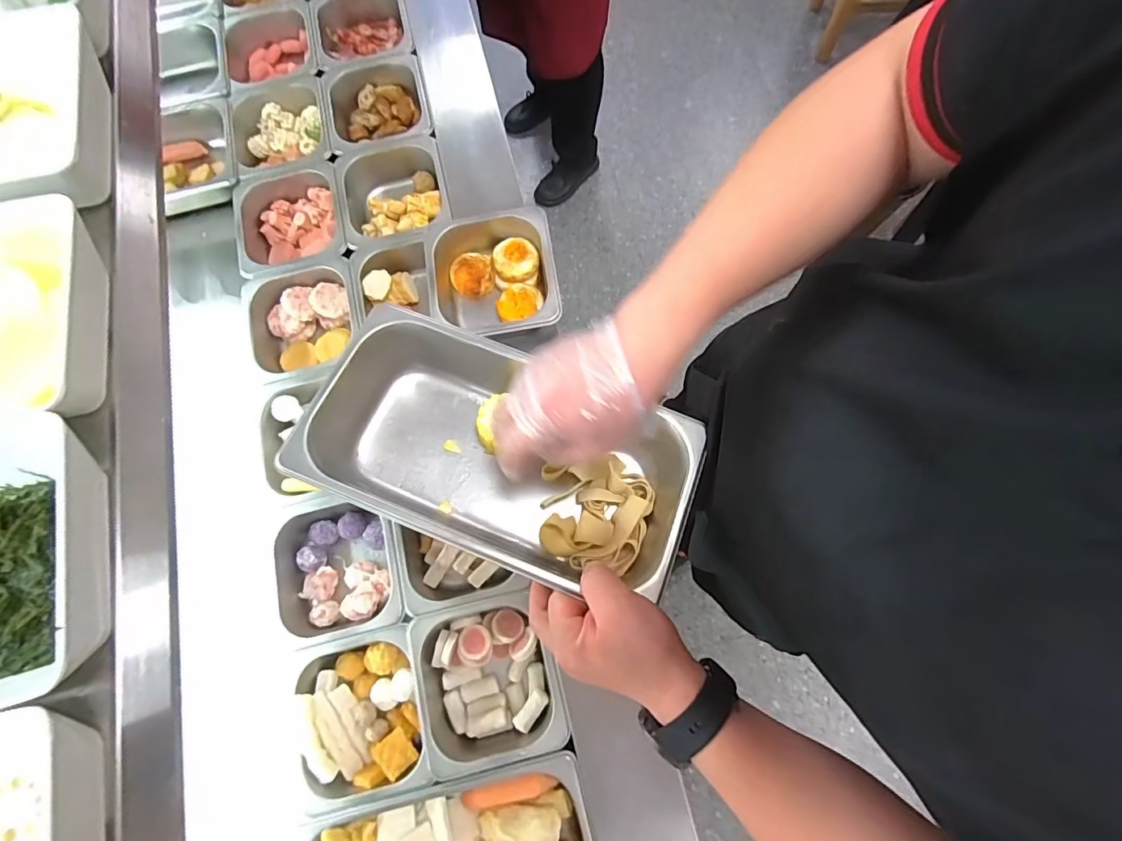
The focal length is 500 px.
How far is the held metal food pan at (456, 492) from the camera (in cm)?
44.4
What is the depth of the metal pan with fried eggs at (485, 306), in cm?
67.1
